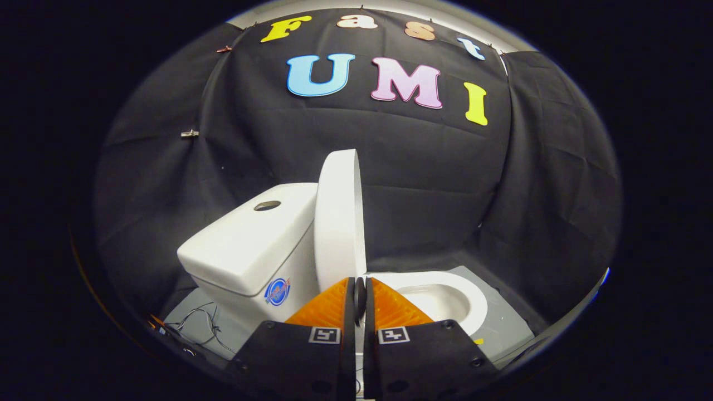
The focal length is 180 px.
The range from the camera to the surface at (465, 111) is 65.8 cm.
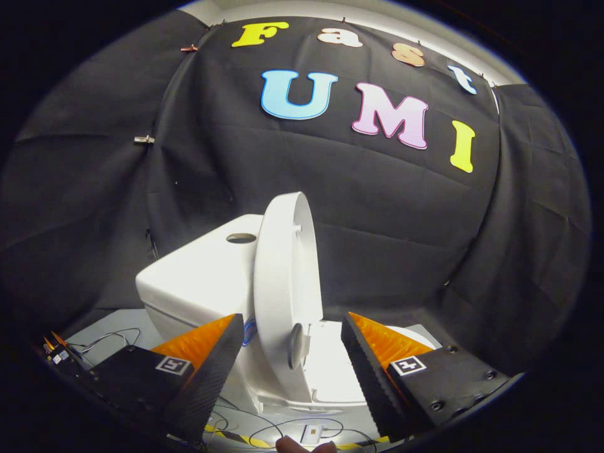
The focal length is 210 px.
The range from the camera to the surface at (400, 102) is 65.0 cm.
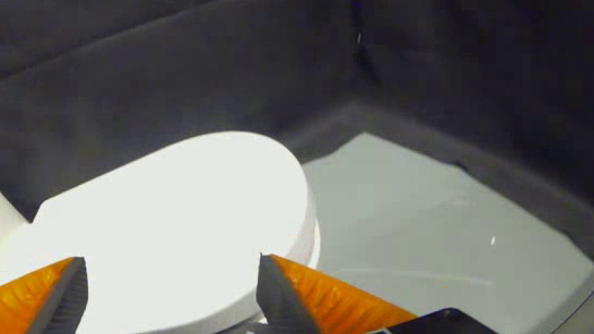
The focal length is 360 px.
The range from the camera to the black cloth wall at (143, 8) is 64.3 cm.
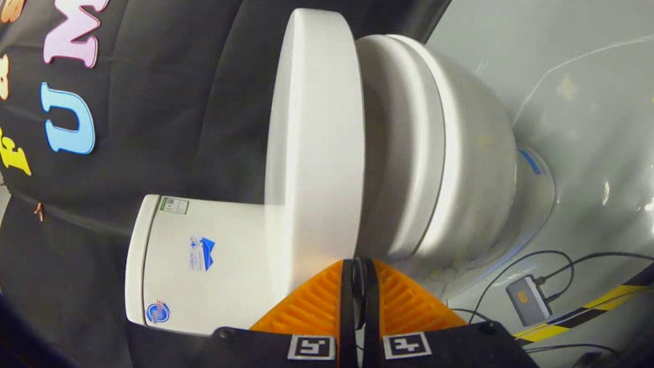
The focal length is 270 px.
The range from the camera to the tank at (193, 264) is 42.2 cm.
